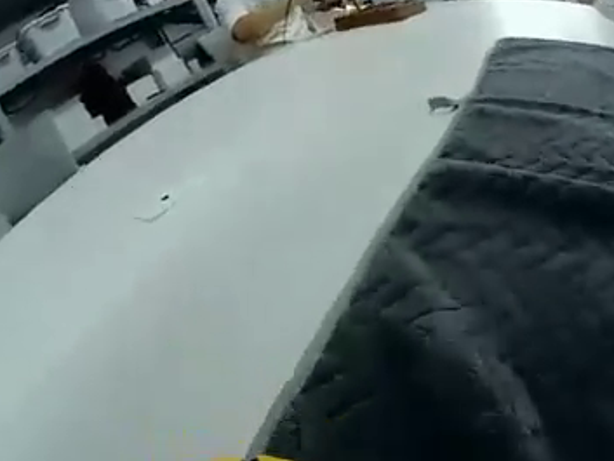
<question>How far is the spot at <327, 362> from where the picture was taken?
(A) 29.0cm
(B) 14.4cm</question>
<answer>B</answer>
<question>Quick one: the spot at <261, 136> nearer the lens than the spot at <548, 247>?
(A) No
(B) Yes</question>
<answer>A</answer>
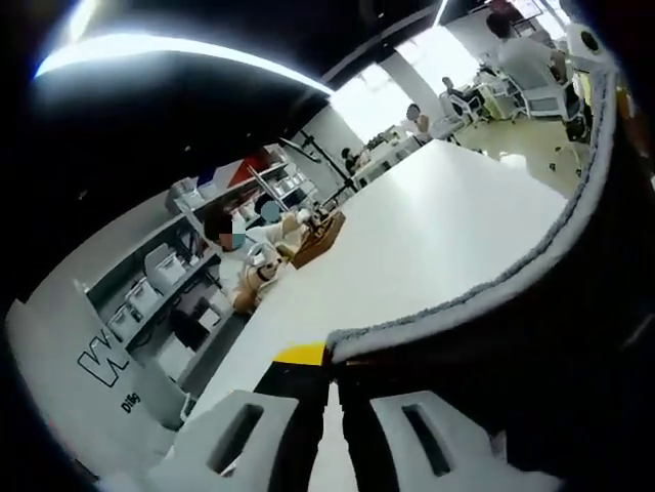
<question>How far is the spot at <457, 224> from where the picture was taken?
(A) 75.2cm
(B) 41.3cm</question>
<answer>B</answer>
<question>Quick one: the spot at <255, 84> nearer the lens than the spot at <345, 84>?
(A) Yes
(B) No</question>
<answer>A</answer>
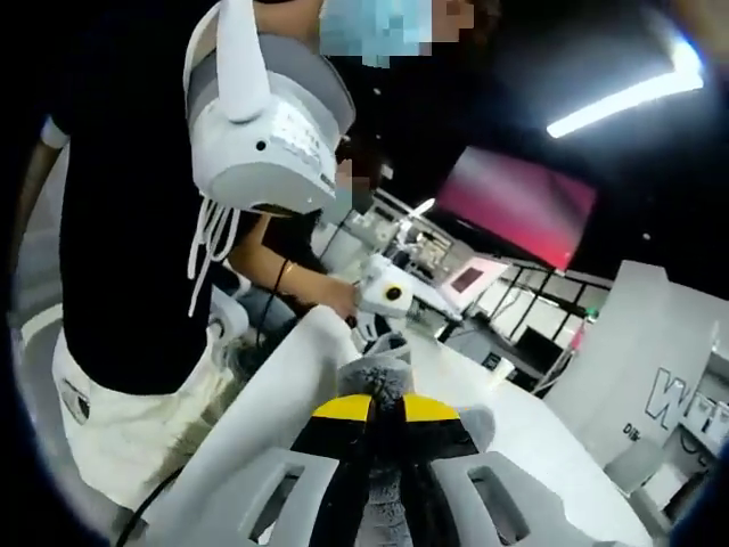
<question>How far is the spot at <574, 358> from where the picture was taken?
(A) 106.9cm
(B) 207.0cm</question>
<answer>B</answer>
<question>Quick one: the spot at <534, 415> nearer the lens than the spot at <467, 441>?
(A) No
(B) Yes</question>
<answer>A</answer>
